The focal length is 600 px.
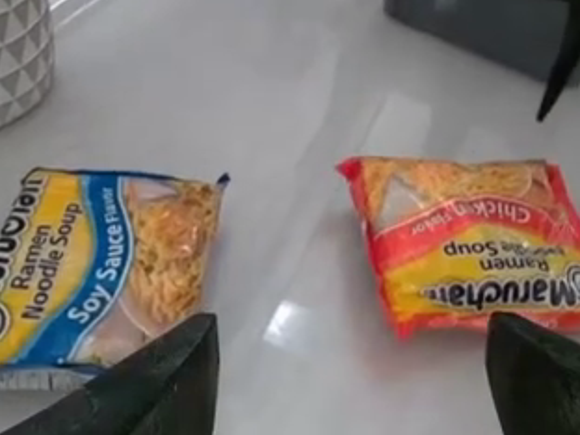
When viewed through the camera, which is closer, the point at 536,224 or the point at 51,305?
the point at 51,305

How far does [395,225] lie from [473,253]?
0.130 feet

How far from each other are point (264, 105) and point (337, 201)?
0.098 meters

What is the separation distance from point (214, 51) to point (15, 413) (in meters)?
0.294

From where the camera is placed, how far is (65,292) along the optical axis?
0.259 metres

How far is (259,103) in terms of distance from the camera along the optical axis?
41.6 cm

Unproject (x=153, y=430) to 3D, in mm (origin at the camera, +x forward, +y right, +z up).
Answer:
(72, -17, -26)

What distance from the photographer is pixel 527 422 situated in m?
0.088

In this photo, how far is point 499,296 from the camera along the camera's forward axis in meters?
0.271

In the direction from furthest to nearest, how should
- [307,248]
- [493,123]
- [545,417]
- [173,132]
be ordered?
[493,123] > [173,132] > [307,248] > [545,417]

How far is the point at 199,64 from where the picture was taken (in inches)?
17.25

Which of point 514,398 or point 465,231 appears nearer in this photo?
point 514,398

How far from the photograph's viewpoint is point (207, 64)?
17.29 inches

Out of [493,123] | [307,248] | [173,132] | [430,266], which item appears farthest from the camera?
[493,123]

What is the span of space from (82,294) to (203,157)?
13.9cm

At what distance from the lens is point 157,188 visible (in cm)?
30.7

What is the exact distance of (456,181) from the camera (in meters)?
0.316

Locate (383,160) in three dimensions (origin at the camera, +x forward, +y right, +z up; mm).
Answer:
(327, 51, 30)

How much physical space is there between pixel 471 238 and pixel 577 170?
176 mm

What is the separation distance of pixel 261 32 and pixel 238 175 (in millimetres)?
163

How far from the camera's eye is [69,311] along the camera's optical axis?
25.3 centimetres

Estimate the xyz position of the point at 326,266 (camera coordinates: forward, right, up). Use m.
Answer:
(0.328, 0.020, -0.027)

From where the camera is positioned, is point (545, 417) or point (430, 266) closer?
point (545, 417)
